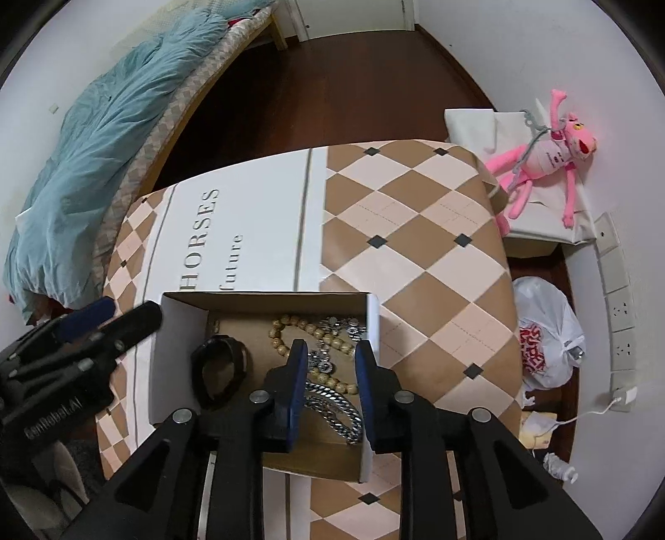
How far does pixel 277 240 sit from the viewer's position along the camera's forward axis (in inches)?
10.27

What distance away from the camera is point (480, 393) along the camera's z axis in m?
0.176

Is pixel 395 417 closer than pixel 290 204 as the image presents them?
Yes

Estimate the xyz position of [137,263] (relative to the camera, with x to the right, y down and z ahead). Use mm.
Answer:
(-291, -29, 306)

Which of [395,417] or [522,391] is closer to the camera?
[395,417]

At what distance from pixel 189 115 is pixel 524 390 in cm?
132.3

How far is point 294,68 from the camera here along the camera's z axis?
1.194 m

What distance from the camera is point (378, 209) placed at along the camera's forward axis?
24.8cm

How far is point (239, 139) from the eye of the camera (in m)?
1.025

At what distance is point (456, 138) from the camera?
564 mm

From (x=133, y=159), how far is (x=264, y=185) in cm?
46.2

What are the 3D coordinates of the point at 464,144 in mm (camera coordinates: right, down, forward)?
(357, -368, 546)

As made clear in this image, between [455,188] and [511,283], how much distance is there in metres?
0.115

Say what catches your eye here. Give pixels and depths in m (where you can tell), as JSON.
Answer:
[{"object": "silver chain bracelet", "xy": [333, 409]}, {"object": "black bangle", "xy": [220, 370]}, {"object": "wooden bead bracelet", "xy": [291, 332]}, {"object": "open cardboard box", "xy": [370, 320], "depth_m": 0.145}, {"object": "patterned tabletop", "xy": [416, 233], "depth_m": 0.232}]

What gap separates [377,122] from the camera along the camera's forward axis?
0.892 meters

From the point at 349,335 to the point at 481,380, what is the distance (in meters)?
0.123

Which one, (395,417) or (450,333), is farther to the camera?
(450,333)

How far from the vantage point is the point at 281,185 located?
284 millimetres
